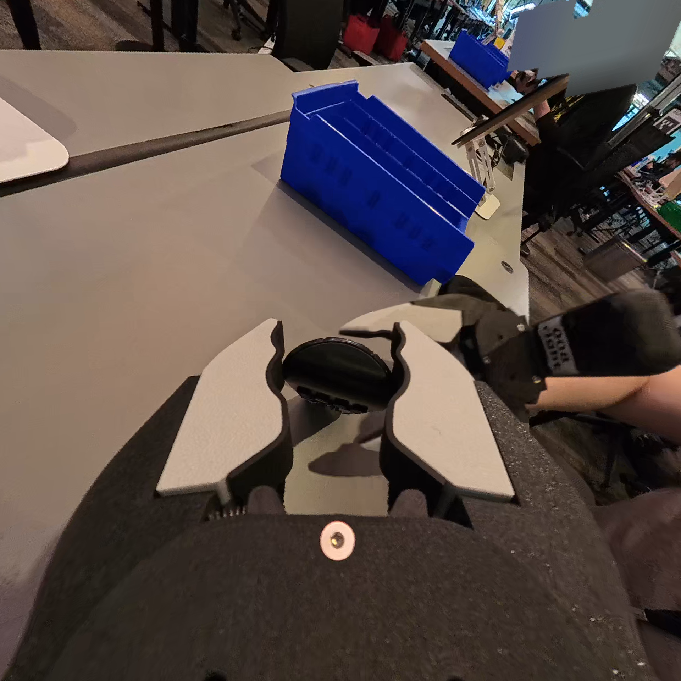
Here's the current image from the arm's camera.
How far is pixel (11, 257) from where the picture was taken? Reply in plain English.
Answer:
Estimated at 0.213 m.
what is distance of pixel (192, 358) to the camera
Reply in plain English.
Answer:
The camera is 0.237 m from pixel (192, 358).
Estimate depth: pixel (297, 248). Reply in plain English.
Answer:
Maybe 0.359 m.
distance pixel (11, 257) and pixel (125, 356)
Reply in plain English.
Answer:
About 0.112 m apart.
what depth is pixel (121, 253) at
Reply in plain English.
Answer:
It's 0.253 m away.
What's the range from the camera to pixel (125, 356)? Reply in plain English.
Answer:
0.215 m, roughly.
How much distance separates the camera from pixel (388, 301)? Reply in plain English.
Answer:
Maybe 0.390 m.
